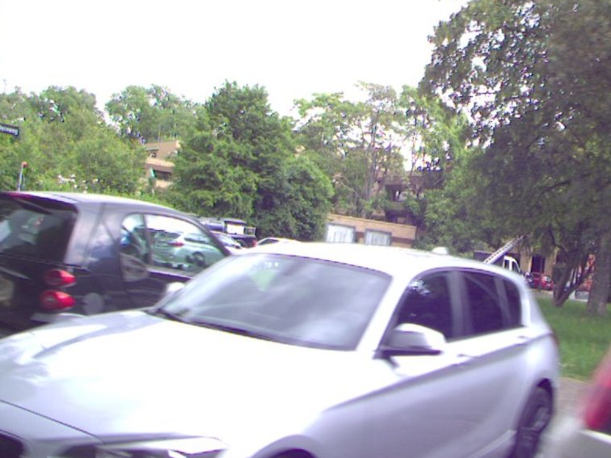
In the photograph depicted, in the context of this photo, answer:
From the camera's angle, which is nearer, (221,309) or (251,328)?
(251,328)

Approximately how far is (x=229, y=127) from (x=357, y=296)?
139 feet

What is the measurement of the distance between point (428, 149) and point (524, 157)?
50.1m

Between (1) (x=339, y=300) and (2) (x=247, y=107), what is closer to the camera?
(1) (x=339, y=300)

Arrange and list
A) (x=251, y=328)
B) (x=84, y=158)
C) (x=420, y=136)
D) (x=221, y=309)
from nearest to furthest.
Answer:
(x=251, y=328)
(x=221, y=309)
(x=84, y=158)
(x=420, y=136)

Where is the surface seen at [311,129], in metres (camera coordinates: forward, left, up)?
(78.85, -0.83, 9.31)

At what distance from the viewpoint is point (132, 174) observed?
64.4 metres

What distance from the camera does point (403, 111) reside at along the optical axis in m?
73.0

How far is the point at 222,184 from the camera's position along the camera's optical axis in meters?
46.9

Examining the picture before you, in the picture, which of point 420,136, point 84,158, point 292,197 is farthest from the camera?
point 420,136

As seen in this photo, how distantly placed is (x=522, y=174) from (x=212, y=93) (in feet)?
97.0

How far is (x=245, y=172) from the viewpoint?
50.1 m

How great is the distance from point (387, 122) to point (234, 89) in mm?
25041

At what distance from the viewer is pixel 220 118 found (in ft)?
168

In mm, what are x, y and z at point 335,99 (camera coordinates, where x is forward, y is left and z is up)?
(78044, -3184, 11992)

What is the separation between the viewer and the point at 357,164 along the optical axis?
247 ft

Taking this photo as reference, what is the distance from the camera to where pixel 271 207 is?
164ft

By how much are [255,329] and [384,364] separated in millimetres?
759

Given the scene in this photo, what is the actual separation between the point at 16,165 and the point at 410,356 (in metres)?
38.4

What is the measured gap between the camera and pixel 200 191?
46.5 meters

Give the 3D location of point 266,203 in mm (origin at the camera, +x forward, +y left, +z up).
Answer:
(50183, 2255, 1462)

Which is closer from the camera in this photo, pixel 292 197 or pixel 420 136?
pixel 292 197

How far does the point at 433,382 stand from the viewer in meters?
3.95
